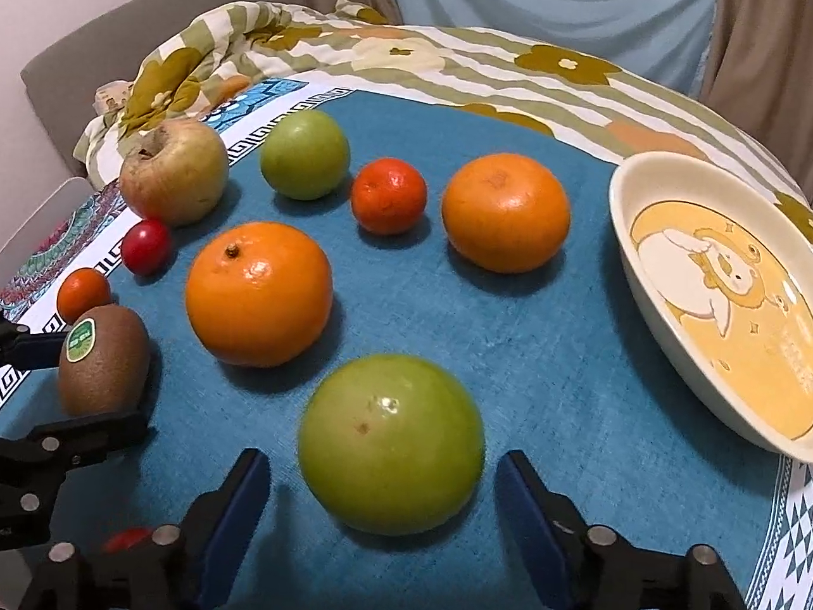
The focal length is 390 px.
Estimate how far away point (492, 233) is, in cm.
14.4
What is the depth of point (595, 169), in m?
0.216
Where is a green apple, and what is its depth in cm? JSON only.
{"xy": [391, 443], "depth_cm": 8.6}
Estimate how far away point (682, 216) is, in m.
0.176
